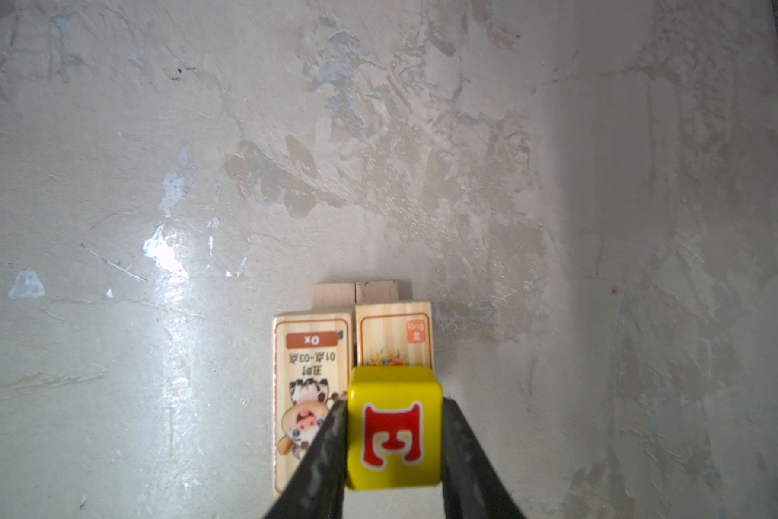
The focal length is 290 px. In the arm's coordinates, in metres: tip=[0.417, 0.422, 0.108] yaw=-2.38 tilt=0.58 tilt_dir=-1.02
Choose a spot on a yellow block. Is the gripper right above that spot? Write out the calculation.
Yellow block: pixel (395, 440)
Where the gripper would land: (391, 422)
Gap right in the picture ≈ 0.001 m
Gap up in the picture ≈ -0.002 m
Picture right, in the arm's axes = (cos(yaw), sin(yaw)) = (cos(-2.38), sin(-2.38)) = (-0.724, -0.690)
Picture up, in the arm's axes = (-sin(yaw), cos(yaw)) = (0.690, -0.724)
Move = gap right × picture right + gap up × picture up = 0.001 × (-0.724, -0.690) + (-0.002) × (0.690, -0.724) = (-0.002, 0.001) m
New position = tip + move = (0.417, 0.422) + (-0.002, 0.001) = (0.415, 0.423) m
Distance to move = √((-0.002)² + 0.001²) = 0.002 m
Lined up (within 0.02 m)? 0.002 < 0.02, so yes
